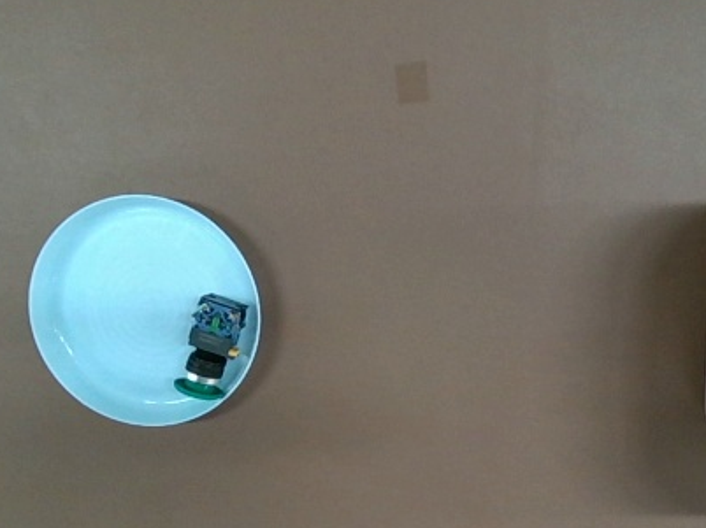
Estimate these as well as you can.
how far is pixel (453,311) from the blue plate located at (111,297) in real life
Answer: Around 0.277 m.
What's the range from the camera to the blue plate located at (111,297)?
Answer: Around 0.565 m.
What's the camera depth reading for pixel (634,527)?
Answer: Around 0.537 m.
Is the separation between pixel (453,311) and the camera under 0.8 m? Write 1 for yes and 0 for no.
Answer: 1
